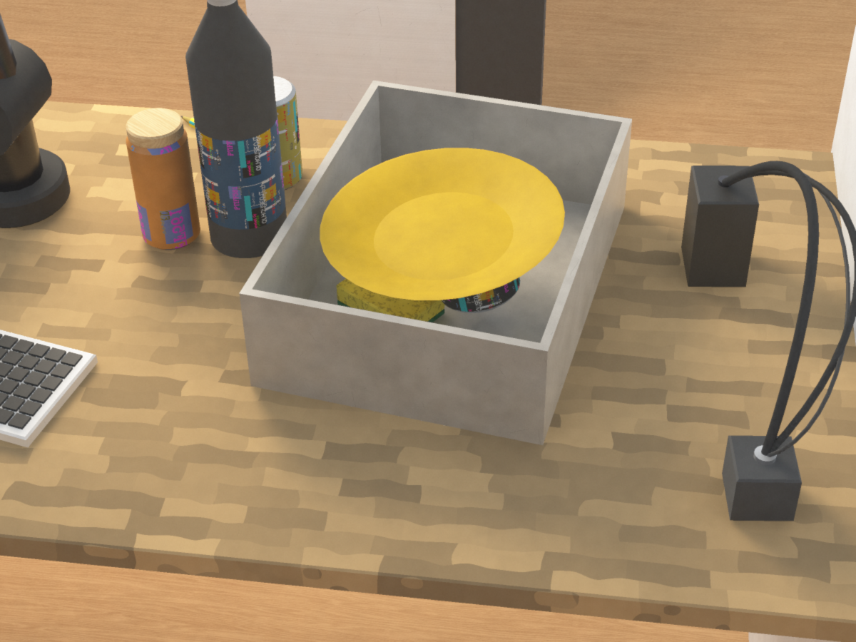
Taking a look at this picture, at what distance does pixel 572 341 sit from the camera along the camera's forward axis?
147.9cm

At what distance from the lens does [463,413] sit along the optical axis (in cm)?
141.3

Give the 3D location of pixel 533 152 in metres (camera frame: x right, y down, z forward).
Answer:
(0.120, -0.192, 1.677)

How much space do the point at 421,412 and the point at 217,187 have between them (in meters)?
0.35

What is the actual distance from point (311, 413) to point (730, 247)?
475 mm

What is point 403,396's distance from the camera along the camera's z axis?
56.04 inches

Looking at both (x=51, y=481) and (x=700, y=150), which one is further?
(x=700, y=150)

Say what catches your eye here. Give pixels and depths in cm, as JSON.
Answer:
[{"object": "jar", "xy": [162, 178], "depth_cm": 158.1}]

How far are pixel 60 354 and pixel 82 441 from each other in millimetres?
114

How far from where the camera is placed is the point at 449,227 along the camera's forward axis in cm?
151.8

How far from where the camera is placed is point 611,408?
4.745ft

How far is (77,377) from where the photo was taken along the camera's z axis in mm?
1473

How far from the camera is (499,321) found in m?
1.54

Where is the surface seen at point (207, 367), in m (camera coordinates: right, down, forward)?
(-0.224, 0.047, 1.500)

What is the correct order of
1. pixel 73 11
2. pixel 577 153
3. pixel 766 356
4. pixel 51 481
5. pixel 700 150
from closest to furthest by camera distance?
pixel 51 481 < pixel 766 356 < pixel 577 153 < pixel 700 150 < pixel 73 11

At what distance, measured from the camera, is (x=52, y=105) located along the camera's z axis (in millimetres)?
1884

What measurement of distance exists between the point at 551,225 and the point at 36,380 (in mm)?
535

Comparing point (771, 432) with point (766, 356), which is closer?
point (771, 432)
